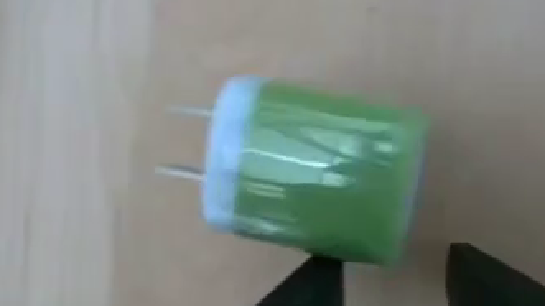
Calculate the end-effector-frame translation, excluding approach, that aligns the gripper with the green charger. (in inches) Answer in JSON. Use signs: + is right and down.

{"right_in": -0.6, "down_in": -1.0}

